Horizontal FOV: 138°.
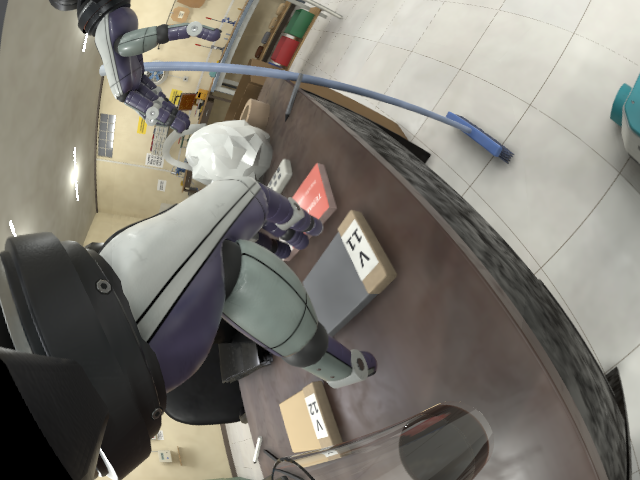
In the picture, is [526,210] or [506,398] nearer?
[506,398]

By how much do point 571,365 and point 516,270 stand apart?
166 millimetres

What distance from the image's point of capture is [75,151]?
3.021 m

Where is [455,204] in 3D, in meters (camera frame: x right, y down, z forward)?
(0.231, -0.060, 0.409)

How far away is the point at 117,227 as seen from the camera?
198.36 inches

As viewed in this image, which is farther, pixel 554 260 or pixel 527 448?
pixel 554 260

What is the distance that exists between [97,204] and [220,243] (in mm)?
7215

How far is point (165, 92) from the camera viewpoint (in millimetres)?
3852

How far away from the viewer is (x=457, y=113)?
3.017 feet

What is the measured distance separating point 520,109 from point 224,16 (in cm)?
483.1

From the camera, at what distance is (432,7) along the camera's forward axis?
1.005m

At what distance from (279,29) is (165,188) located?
417.1cm

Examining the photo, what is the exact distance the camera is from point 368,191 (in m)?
0.242

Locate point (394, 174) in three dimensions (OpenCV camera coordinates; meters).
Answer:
(0.065, -0.057, 0.221)

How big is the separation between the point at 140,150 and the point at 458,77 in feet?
18.849

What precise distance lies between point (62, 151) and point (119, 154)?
72.63 inches

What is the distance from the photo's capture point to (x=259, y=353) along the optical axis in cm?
36.8

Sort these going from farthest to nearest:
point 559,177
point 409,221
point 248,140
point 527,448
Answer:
point 559,177 → point 248,140 → point 409,221 → point 527,448

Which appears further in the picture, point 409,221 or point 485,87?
point 485,87

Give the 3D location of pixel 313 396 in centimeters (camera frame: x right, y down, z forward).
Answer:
(-0.7, 16.5, 24.7)

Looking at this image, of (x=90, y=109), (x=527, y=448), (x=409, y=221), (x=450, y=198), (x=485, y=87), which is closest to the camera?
(x=527, y=448)

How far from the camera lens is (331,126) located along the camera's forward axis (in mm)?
315

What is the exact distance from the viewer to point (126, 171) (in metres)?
4.631
